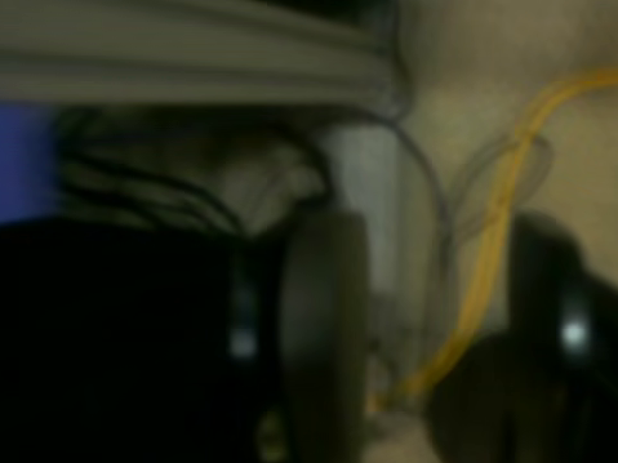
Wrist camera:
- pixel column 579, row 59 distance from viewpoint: 705 mm
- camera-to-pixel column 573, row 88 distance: 711 mm
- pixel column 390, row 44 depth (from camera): 785 mm
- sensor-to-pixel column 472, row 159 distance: 769 mm
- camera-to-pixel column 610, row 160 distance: 705 mm
